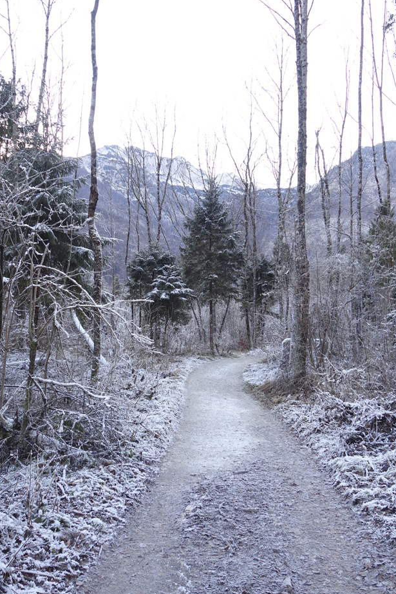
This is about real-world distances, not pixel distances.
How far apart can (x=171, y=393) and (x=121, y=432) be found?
4074mm

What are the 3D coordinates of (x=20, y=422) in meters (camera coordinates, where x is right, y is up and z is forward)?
(-2.22, -1.57, 5.03)

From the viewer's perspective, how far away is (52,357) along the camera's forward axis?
22.8 ft

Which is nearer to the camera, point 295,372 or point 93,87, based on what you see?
point 93,87

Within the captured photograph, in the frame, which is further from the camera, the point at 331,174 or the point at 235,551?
the point at 331,174

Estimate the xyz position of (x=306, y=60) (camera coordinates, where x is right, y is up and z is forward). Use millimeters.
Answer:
(2527, 5513, 8751)

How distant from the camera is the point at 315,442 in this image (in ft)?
18.8

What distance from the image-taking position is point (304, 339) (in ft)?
29.6

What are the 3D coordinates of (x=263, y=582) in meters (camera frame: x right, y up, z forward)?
(0.48, -2.05, 2.87)

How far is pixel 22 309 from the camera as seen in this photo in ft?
19.5

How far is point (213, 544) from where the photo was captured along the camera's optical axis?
343 centimetres

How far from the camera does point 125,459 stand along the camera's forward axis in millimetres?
5195

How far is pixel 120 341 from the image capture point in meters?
5.15

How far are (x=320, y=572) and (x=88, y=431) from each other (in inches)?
131

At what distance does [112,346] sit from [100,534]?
3.57 meters

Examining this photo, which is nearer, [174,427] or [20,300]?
[20,300]

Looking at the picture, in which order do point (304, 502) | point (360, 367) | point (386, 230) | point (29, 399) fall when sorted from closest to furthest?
point (304, 502), point (29, 399), point (360, 367), point (386, 230)

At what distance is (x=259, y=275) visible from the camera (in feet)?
86.7

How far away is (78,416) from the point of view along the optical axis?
5.23 m

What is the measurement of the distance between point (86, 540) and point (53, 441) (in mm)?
1611

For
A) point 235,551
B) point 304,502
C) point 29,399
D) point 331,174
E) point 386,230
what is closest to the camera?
point 235,551

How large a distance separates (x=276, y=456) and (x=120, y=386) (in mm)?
3313

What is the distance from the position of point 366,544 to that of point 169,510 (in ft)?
6.28
